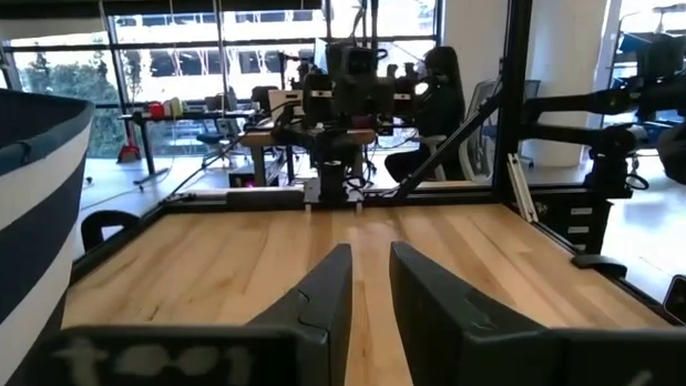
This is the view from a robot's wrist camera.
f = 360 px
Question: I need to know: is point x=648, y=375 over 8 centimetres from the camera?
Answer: No.

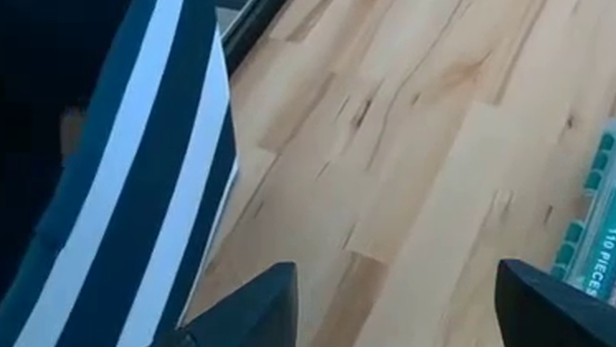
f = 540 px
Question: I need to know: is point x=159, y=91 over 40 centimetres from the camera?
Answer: No.

